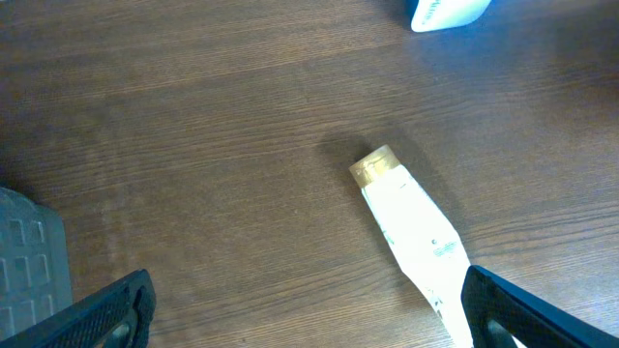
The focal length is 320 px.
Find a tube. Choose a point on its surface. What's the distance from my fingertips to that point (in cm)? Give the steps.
Where the fingertips would meet: at (307, 285), depth ≈ 9.5 cm
Tube: at (420, 233), depth ≈ 30.7 cm
Forward = object depth - fingertip depth = 30.7 - 9.5 = 21.2 cm
Right of the fingertips ≈ 10.8 cm
Down from the fingertips ≈ 2.4 cm
Distance = √(forward² + right² + down²) = √(21.2² + 10.8² + 2.4²) = 23.9 cm
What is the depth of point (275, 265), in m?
0.336
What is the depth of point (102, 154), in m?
0.352
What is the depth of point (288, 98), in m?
0.369
